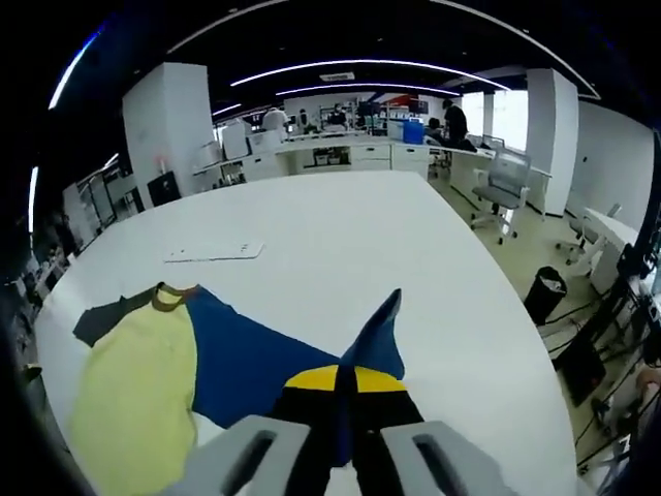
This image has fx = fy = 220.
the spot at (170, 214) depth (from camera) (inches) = 30.1
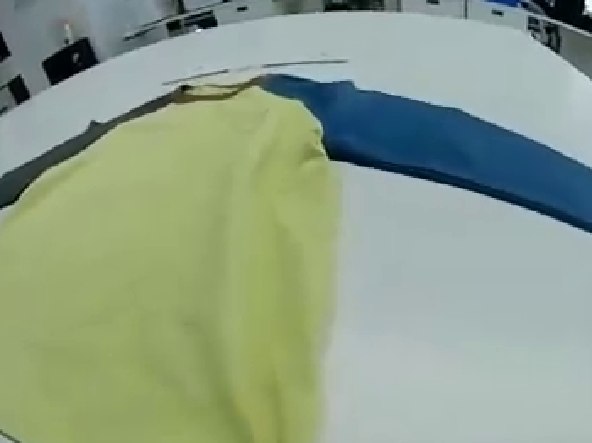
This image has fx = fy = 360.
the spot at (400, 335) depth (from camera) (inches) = 5.8
